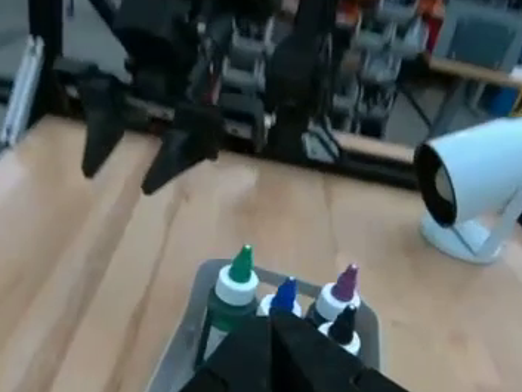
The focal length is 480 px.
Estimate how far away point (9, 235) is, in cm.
46.9
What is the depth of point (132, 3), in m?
0.35
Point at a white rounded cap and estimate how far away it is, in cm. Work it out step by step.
Pixel: (237, 293)
Endpoints: (216, 281), (255, 291)
Apparent size = √((255 − 216)² + (291 − 281)²) = 40 px
True size ≈ 2.6 cm
Depth = focal length × true size ÷ apparent size = 480 × 2.6 ÷ 40 = 31.2 cm
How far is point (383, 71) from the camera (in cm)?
209.8
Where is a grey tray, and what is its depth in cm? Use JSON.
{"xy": [175, 369], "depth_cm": 35.3}
